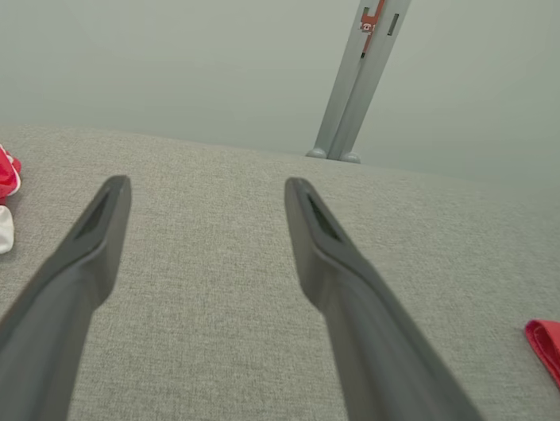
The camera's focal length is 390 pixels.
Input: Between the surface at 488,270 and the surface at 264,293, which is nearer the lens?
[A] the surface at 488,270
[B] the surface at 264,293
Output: B
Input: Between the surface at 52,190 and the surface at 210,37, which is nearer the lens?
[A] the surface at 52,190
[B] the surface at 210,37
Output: A
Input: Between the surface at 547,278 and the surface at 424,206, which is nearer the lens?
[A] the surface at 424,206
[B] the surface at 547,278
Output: B
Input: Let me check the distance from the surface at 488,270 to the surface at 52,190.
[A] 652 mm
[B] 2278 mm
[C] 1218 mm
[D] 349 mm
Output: D
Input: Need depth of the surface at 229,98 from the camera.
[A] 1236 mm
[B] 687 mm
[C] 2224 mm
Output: B
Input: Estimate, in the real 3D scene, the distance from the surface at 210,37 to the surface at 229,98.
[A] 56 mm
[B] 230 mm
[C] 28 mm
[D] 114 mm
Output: D
